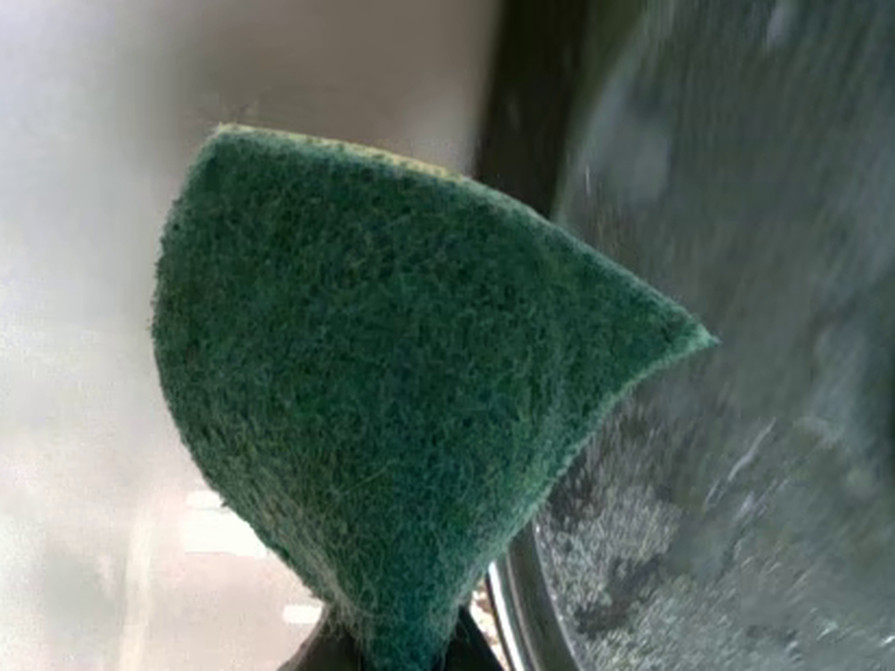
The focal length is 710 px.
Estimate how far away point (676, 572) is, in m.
0.180
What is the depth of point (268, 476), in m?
0.083
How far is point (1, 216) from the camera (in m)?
0.141
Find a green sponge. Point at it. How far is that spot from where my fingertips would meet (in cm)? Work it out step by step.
Where the fingertips would meet: at (391, 641), depth: about 9.5 cm
Green sponge: at (405, 339), depth: about 8.0 cm
Forward = object depth - fingertip depth = 8.0 - 9.5 = -1.5 cm
Right of the fingertips: about 0.2 cm
Down from the fingertips: about -4.0 cm
Total distance = sqrt(forward^2 + right^2 + down^2) = sqrt((-1.5)^2 + 0.2^2 + (-4.0)^2) = 4.3 cm
